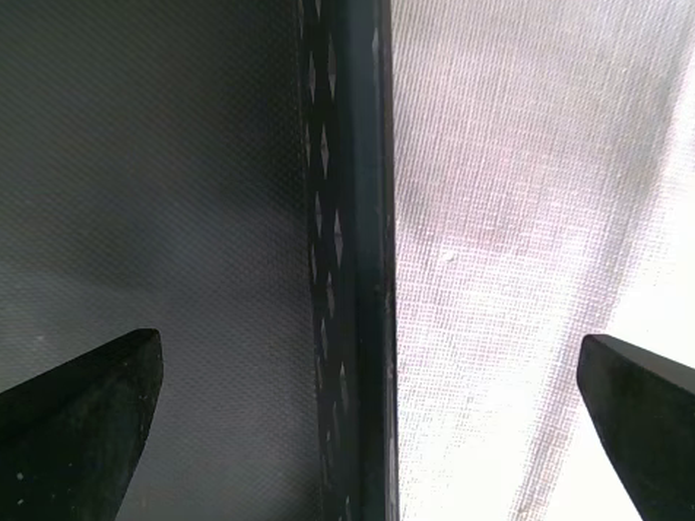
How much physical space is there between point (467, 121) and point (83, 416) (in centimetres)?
9.2

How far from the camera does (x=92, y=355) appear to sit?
3.51 inches

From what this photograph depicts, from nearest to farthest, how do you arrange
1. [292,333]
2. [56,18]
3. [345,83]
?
[345,83] < [56,18] < [292,333]

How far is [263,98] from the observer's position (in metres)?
0.12

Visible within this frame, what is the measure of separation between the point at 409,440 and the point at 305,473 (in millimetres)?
26

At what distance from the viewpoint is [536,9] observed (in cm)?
11.7

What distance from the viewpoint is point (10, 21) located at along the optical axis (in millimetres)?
106

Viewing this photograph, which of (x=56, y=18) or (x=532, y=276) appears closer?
(x=56, y=18)

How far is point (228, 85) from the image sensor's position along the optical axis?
0.11 metres

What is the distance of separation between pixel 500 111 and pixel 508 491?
94 mm

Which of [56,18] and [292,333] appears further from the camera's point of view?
[292,333]

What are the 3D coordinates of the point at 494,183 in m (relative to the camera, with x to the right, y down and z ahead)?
(0.032, -0.017, 0.126)

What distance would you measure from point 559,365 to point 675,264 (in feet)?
0.12

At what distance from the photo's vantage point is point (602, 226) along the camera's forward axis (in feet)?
0.43

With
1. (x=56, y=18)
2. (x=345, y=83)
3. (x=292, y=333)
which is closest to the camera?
(x=345, y=83)

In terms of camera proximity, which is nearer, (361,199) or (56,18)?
(361,199)

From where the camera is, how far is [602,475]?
0.487 feet

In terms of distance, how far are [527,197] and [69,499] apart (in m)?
0.10

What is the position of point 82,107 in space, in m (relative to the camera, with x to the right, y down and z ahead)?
(-0.053, -0.031, 0.111)

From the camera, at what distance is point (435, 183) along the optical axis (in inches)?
4.89

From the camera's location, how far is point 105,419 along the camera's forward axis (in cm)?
8.2

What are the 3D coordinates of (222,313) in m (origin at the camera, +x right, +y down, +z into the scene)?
(-0.028, 0.012, 0.125)
